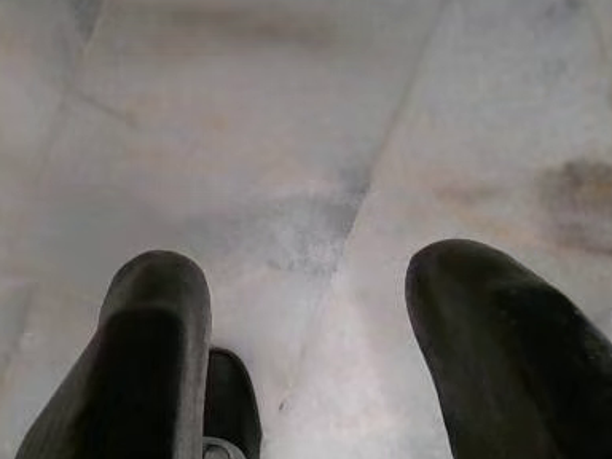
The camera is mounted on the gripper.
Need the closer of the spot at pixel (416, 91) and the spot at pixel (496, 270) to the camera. The spot at pixel (496, 270).
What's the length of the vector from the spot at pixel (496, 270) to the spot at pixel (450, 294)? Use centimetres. Around 0.7 centimetres.
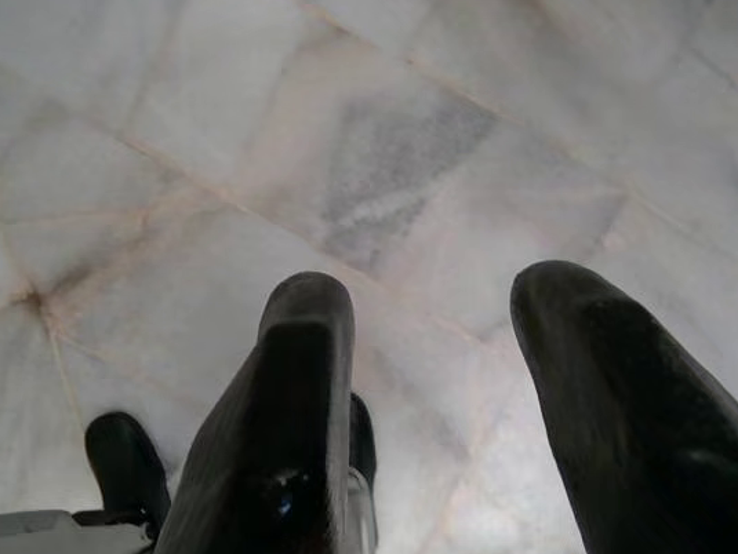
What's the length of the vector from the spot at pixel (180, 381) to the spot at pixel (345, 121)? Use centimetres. Around 36.6 centimetres.
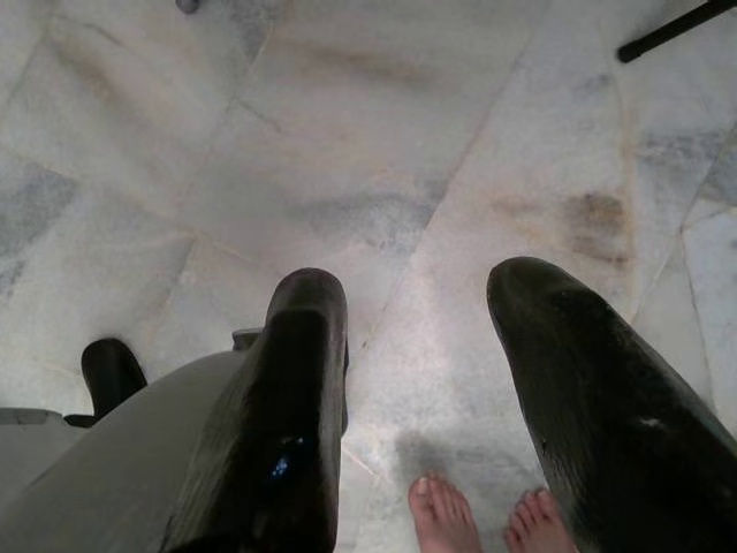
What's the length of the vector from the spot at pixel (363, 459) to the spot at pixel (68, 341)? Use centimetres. Around 43.4 centimetres.
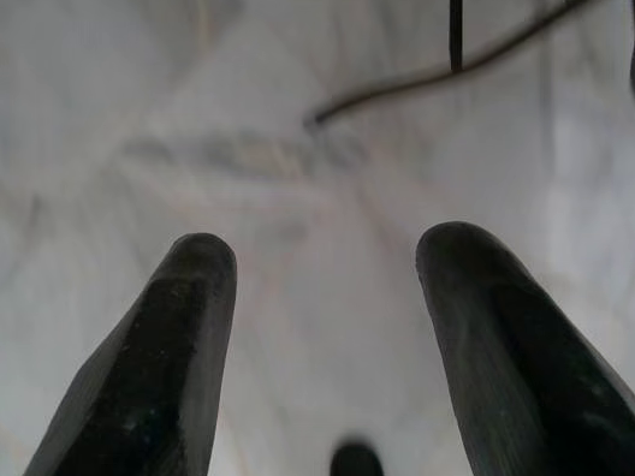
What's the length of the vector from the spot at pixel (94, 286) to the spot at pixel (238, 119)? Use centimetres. Around 34.3 centimetres.
